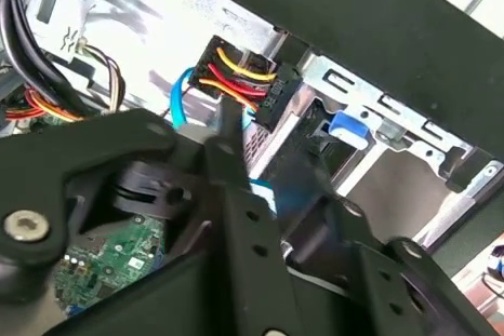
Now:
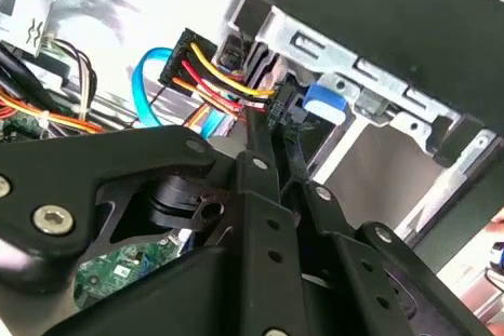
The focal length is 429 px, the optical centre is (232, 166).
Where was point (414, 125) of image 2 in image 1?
[429, 152]
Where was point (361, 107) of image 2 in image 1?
[381, 133]
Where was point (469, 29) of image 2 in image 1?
[487, 74]
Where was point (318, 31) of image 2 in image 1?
[349, 70]
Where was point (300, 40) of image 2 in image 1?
[332, 77]
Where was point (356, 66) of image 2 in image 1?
[381, 101]
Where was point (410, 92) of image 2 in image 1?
[428, 125]
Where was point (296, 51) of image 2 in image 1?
[328, 85]
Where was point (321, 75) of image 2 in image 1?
[348, 105]
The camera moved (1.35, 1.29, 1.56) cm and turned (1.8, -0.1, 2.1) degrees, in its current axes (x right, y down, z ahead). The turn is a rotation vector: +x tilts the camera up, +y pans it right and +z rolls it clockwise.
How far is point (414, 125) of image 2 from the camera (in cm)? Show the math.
Same point in image 1: (429, 152)
Lens distortion: small
Without the rotation = (429, 152) rotated by (-1.8, 0.1, -2.1) degrees = (429, 158)
Shift in y = 158 − 125 = 33 px
Pixels from centre = 158 − 166 = -8 px
Depth = (focal length × move down − pixels from centre × move ahead) ÷ shift = (429 × 1.29 − (-8) × 1.56) ÷ 33 = (553.41 − (-12.48)) ÷ 33 = 565.89 ÷ 33 = 17.1 cm
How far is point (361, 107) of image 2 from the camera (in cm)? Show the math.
Same point in image 1: (381, 133)
Lens distortion: small
Without the rotation = (381, 133) rotated by (-1.8, 0.1, -2.1) degrees = (380, 141)
Shift in y = 141 − 107 = 34 px
Pixels from centre = 141 − 166 = -25 px
Depth = (focal length × move down − pixels from centre × move ahead) ÷ shift = (429 × 1.29 − (-25) × 1.56) ÷ 34 = (553.41 − (-39)) ÷ 34 = 592.41 ÷ 34 = 17.4 cm
